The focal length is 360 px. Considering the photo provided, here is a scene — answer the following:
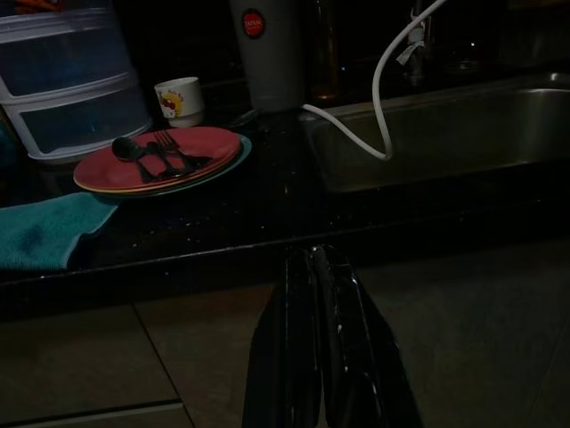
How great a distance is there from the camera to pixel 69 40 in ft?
1.812

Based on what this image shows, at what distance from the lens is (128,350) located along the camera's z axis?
38.7cm

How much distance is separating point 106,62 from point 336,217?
51.7 centimetres

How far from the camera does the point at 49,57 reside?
21.55 inches

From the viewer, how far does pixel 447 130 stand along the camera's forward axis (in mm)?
725

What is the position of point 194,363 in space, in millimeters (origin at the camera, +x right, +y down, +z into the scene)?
(-108, 173, 405)

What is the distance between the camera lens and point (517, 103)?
0.706 m

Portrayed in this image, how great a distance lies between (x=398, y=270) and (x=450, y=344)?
14.2 cm

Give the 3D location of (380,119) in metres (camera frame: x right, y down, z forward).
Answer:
(0.142, -0.143, 0.560)

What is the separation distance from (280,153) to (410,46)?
1.272 ft

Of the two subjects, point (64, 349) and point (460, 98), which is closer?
point (64, 349)

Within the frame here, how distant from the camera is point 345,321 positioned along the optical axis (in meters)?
0.072

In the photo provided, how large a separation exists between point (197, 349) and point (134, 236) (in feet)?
0.471

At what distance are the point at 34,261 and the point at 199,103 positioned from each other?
1.424ft

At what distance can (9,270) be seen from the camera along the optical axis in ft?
1.084

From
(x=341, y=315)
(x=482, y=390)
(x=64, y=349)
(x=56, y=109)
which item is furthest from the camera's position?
(x=56, y=109)

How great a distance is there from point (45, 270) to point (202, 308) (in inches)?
5.73

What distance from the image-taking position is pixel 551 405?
498 mm

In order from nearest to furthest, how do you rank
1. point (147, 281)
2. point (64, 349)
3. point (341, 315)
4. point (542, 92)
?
point (341, 315) < point (147, 281) < point (64, 349) < point (542, 92)

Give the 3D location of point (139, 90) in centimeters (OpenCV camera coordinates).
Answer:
(-28.0, -22.3, 66.5)

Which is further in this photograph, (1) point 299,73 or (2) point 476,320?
(1) point 299,73

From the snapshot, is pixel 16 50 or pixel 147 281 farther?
pixel 16 50

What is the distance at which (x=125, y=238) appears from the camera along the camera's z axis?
0.351 m
